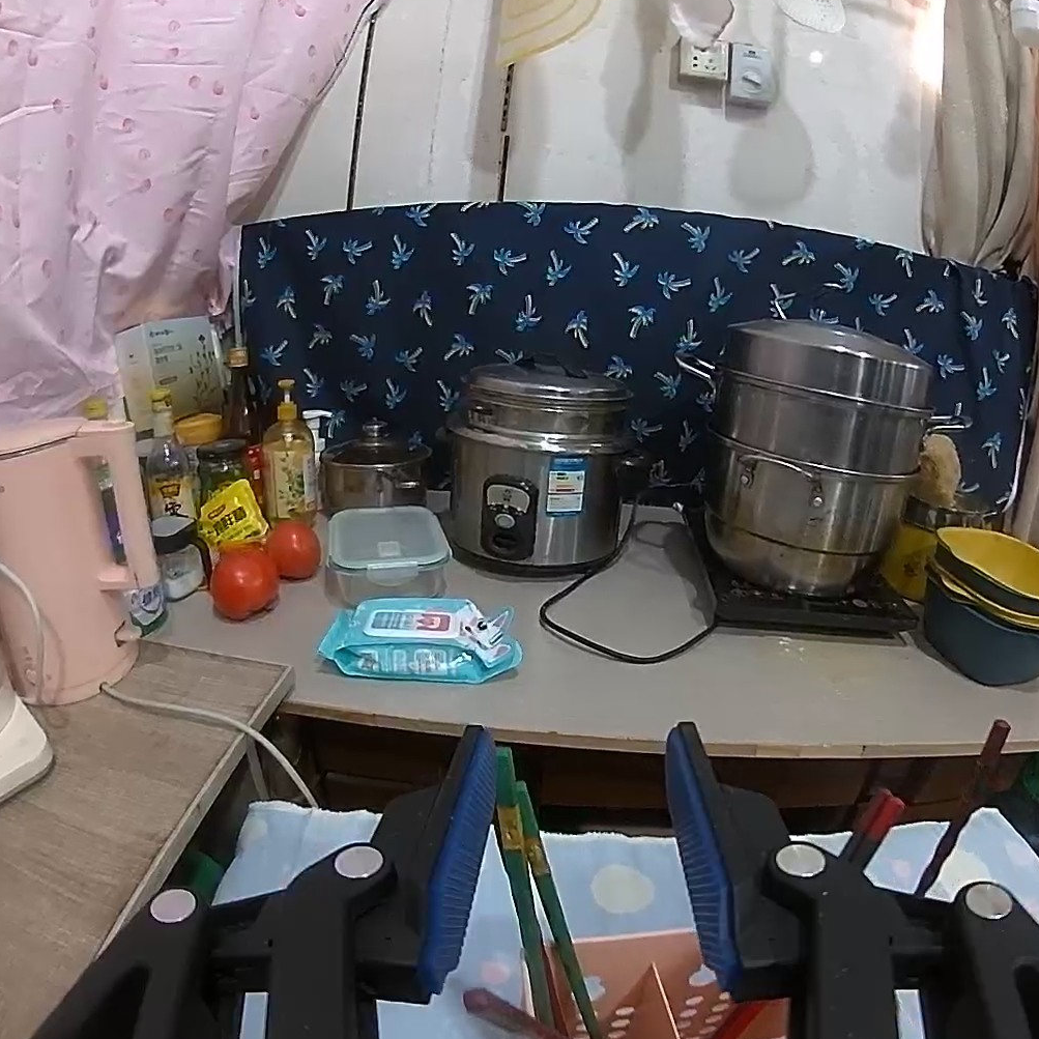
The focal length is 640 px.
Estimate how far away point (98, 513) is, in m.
0.451
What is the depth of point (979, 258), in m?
0.898
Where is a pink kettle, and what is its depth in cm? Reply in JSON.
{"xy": [59, 545], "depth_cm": 41.2}
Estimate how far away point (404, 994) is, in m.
0.064
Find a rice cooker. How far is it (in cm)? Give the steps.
Pixel: (541, 503)
Edge pixels: (525, 573), (543, 369)
Span in the image = sqrt((543 - 525)^2 + (573 - 369)^2) = 205 px
True span: about 26.1 cm
Depth = focal length * true span / span in the image = 640 * 26.1 / 205 = 81.5 cm
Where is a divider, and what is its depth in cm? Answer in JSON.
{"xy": [659, 1006], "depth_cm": 23.5}
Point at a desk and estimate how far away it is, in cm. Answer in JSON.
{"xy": [783, 700], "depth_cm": 63.3}
